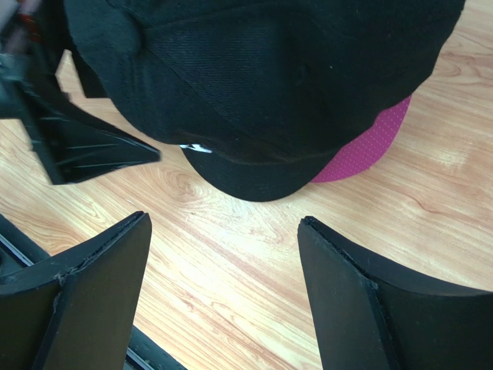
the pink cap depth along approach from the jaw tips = 12.0 centimeters
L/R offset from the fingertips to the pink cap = 11.9 centimeters to the right
